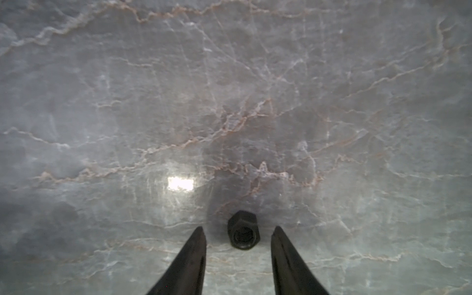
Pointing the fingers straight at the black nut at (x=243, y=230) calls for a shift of 0.4 centimetres right and 0.2 centimetres up.
